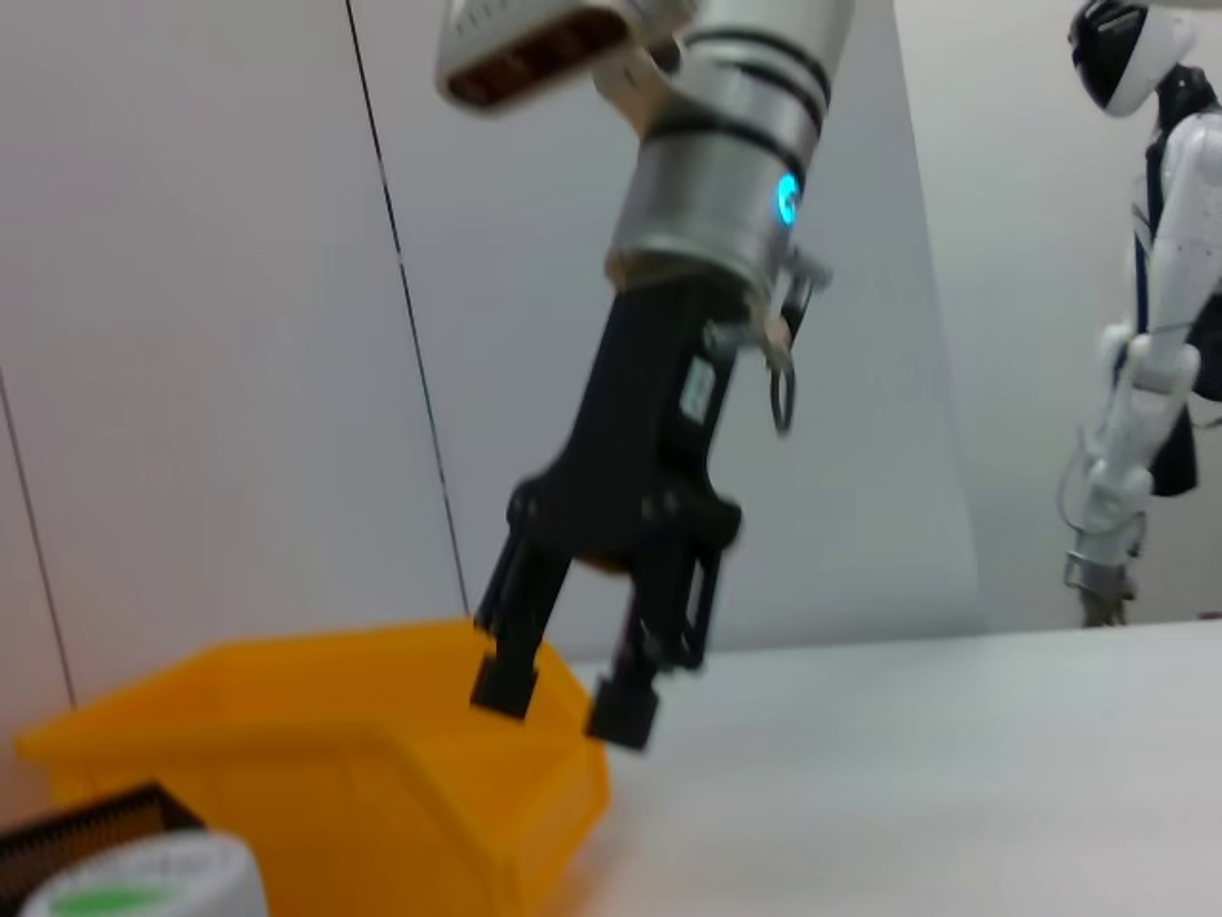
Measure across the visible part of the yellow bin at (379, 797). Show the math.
Real size ≈ 24.1 cm
Edge pixels: (46, 768), (606, 768)
Size in the image = 606 - 46 = 560 px
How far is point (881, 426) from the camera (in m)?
0.83
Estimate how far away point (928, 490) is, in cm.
82.3
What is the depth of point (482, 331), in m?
0.92
